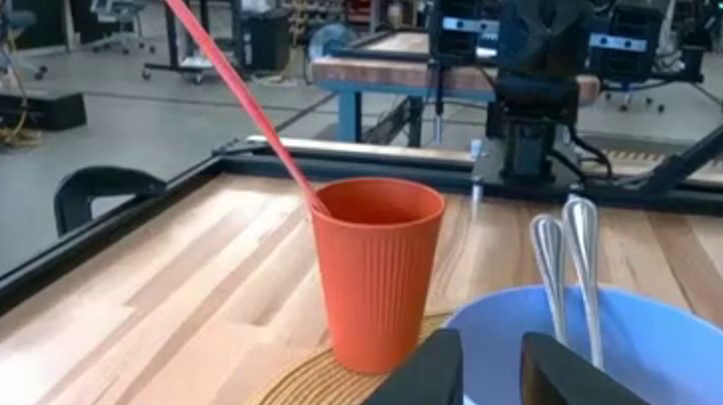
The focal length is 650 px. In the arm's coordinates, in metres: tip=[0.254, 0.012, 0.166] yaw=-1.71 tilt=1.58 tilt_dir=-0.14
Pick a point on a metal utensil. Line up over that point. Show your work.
Metal utensil: pixel (580, 208)
Going straight down, the gripper lands: below the image
Gap right in the image: about 0.078 m
Gap up in the image: about 0.293 m
Image right, in the arm's axes = (cos(yaw), sin(yaw)) = (cos(-1.71), sin(-1.71)) = (-0.139, -0.990)
Image up, in the arm's axes = (-sin(yaw), cos(yaw)) = (0.990, -0.139)
Move = gap right * image right + gap up * image up = 0.078 * (-0.139, -0.990) + 0.293 * (0.990, -0.139) = (0.279, -0.118) m
New position = tip + move = (0.254, 0.012) + (0.279, -0.118) = (0.533, -0.106) m
Length of the move = sqrt(0.279^2 + (-0.118)^2) = 0.303 m
Lined up before moving (within 0.02 m)? 0.303 >= 0.02, so no
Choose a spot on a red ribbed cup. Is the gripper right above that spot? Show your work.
Red ribbed cup: pixel (370, 286)
Going straight down, the gripper lands: below the image
Gap right in the image: about -0.049 m
Gap up in the image: about 0.262 m
Image right, in the arm's axes = (cos(yaw), sin(yaw)) = (cos(-1.71), sin(-1.71)) = (-0.139, -0.990)
Image up, in the arm's axes = (-sin(yaw), cos(yaw)) = (0.990, -0.139)
Move = gap right * image right + gap up * image up = -0.049 * (-0.139, -0.990) + 0.262 * (0.990, -0.139) = (0.266, 0.012) m
New position = tip + move = (0.254, 0.012) + (0.266, 0.012) = (0.520, 0.024) m
Length of the move = sqrt(0.266^2 + 0.012^2) = 0.266 m
Lined up (within 0.02 m)? 0.266 >= 0.02, so no
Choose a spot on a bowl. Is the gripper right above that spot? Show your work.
Bowl: pixel (672, 358)
Going straight down, the gripper lands: below the image
Gap right in the image: about 0.122 m
Gap up in the image: about 0.219 m
Image right, in the arm's axes = (cos(yaw), sin(yaw)) = (cos(-1.71), sin(-1.71)) = (-0.139, -0.990)
Image up, in the arm's axes = (-sin(yaw), cos(yaw)) = (0.990, -0.139)
Move = gap right * image right + gap up * image up = 0.122 * (-0.139, -0.990) + 0.219 * (0.990, -0.139) = (0.200, -0.151) m
New position = tip + move = (0.254, 0.012) + (0.200, -0.151) = (0.454, -0.139) m
Length of the move = sqrt(0.200^2 + (-0.151)^2) = 0.251 m
Lined up (within 0.02 m)? 0.251 >= 0.02, so no
